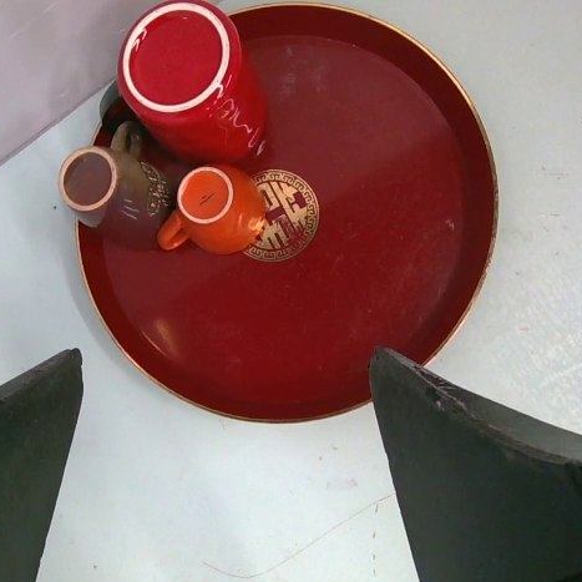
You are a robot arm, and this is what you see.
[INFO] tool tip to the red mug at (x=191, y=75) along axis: 21.5 cm.
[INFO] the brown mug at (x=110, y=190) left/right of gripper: Left.
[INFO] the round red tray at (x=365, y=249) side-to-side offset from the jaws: Right by 10.0 cm.
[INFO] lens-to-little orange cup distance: 32.4 cm.
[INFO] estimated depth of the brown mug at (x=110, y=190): 30.5 cm.
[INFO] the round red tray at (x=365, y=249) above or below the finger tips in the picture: Above.
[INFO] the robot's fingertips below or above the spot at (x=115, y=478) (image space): Above.
